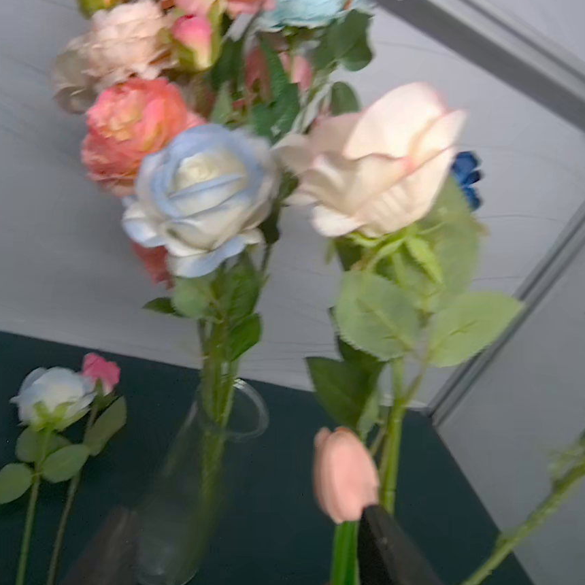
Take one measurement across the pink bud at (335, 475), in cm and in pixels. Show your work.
Physical size ≈ 3.3 cm
Edge pixels: (313, 475), (377, 475)
Apparent size = 377 − 313 = 64 px
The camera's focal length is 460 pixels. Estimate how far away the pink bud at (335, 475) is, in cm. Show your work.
Depth = focal length × physical size ÷ apparent size = 460 × 3.3 ÷ 64 = 23.7 cm
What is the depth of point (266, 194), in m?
0.231
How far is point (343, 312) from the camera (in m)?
0.214
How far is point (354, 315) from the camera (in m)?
0.212
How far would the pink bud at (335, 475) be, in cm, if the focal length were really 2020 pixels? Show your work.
Depth = focal length × physical size ÷ apparent size = 2020 × 3.3 ÷ 64 = 104.2 cm
